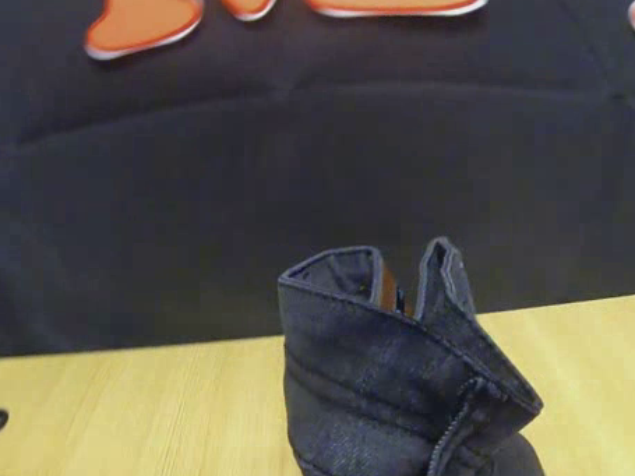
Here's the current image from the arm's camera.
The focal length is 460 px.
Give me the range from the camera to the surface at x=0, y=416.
45.0 cm.
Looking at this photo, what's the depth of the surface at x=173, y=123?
40.3 cm.
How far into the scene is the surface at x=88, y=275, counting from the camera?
49.7 cm.
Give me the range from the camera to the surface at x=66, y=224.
46.1 cm.
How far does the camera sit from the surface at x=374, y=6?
33.9 cm.
